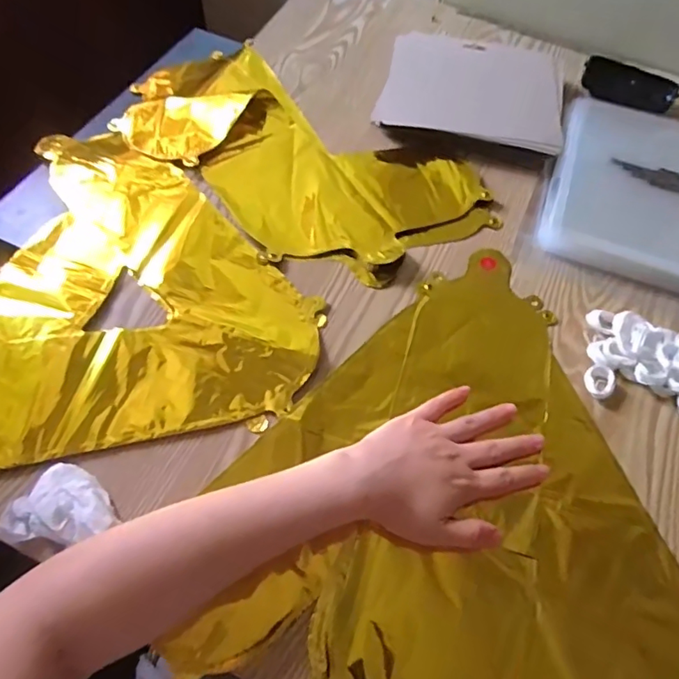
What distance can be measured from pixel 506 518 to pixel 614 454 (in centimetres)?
10.8

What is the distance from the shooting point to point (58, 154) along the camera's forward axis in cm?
55.7

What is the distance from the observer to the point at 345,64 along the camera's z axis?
64.3 cm

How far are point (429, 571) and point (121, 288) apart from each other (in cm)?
35.0

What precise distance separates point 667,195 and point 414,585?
46.6 cm

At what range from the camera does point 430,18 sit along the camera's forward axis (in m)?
0.702

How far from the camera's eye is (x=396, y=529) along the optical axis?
0.338m

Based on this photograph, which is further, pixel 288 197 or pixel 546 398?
pixel 288 197

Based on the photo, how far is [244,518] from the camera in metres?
0.308

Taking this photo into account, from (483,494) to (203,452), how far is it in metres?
0.212

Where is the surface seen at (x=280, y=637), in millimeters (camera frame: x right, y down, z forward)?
(-39, 195, 335)

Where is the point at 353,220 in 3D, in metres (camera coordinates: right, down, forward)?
(0.014, -0.118, 0.509)

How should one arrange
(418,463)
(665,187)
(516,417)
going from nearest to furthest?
(418,463), (516,417), (665,187)

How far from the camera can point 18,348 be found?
42.8cm

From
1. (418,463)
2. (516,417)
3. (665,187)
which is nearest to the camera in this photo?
(418,463)

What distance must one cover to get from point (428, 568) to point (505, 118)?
1.643ft

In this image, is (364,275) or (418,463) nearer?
(418,463)

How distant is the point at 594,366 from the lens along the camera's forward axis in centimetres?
44.1

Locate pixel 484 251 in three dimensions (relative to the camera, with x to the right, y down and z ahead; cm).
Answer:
(14.2, -8.6, 50.1)

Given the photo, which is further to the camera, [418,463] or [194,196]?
[194,196]

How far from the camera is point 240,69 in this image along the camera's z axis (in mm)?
637

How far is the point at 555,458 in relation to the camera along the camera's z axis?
0.403m

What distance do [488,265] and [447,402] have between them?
6.29 inches
